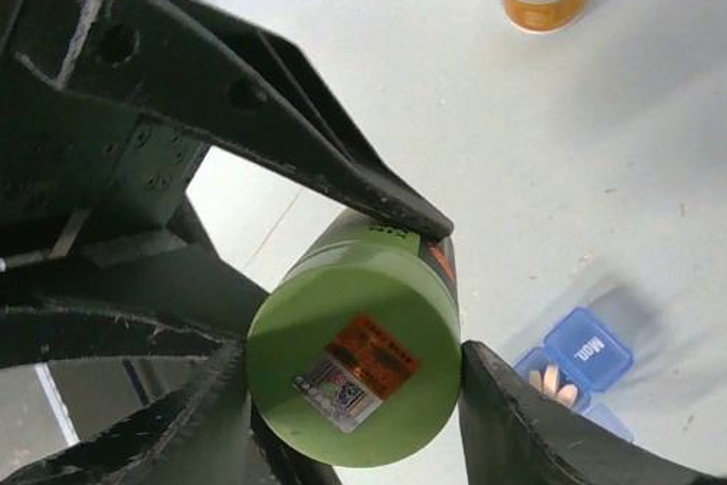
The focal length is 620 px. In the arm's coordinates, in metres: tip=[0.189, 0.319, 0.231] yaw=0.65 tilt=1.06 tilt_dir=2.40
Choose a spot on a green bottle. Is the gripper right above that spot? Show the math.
Green bottle: at (356, 323)
Going straight down, the gripper lands at: (475, 365)
Gap right in the image ≈ 0.006 m (as if seen from straight overhead; perspective puts the point's pixel left of the landing spot)
Gap up in the image ≈ 0.006 m
Image right, in the arm's axes = (cos(yaw), sin(yaw)) = (cos(0.65), sin(0.65)) = (0.796, 0.605)
Image up, in the arm's axes = (-sin(yaw), cos(yaw)) = (-0.605, 0.796)
Move = gap right × image right + gap up × image up = 0.006 × (0.796, 0.605) + 0.006 × (-0.605, 0.796) = (0.001, 0.008) m
Goal = tip + move = (0.189, 0.319) + (0.001, 0.008) = (0.190, 0.327) m
Length of the move = √(0.001² + 0.008²) = 0.008 m
Lined up (within 0.02 m)? 0.008 < 0.02, so yes
